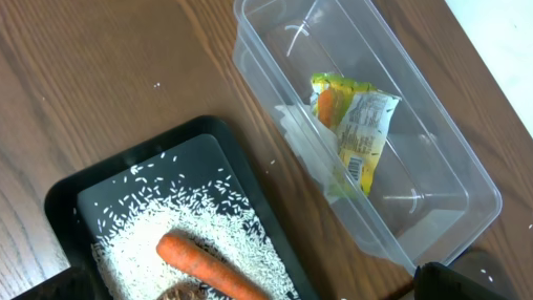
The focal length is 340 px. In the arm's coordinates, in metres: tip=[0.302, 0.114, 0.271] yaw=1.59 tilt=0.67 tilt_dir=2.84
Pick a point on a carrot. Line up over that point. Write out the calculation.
Carrot: at (179, 252)
Spot straight below the gripper: (189, 236)
Error right in the picture ≈ -0.010 m
Error up in the picture ≈ -0.014 m
Picture right, in the arm's axes = (cos(yaw), sin(yaw)) = (cos(1.59), sin(1.59)) = (-0.019, 1.000)
Picture up, in the arm's axes = (-sin(yaw), cos(yaw)) = (-1.000, -0.019)
Move = error right × picture right + error up × picture up = -0.010 × (-0.019, 1.000) + (-0.014) × (-1.000, -0.019) = (0.014, -0.010) m
Target = tip + move = (0.302, 0.114) + (0.014, -0.010) = (0.316, 0.104) m
Length of the move = √(0.014² + (-0.010)²) = 0.017 m
Lined up before moving (within 0.02 m)? 0.017 < 0.02, so yes
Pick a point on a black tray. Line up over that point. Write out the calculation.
Black tray: at (79, 189)
Spot straight below the gripper: (189, 236)
Error right in the picture ≈ -0.111 m
Error up in the picture ≈ 0.046 m
Picture right, in the arm's axes = (cos(yaw), sin(yaw)) = (cos(1.59), sin(1.59)) = (-0.019, 1.000)
Picture up, in the arm's axes = (-sin(yaw), cos(yaw)) = (-1.000, -0.019)
Move = error right × picture right + error up × picture up = -0.111 × (-0.019, 1.000) + 0.046 × (-1.000, -0.019) = (-0.044, -0.112) m
Target = tip + move = (0.302, 0.114) + (-0.044, -0.112) = (0.258, 0.002) m
Length of the move = √((-0.044)² + (-0.112)²) = 0.120 m
Lined up before moving (within 0.02 m)? 0.120 ≥ 0.02, so no
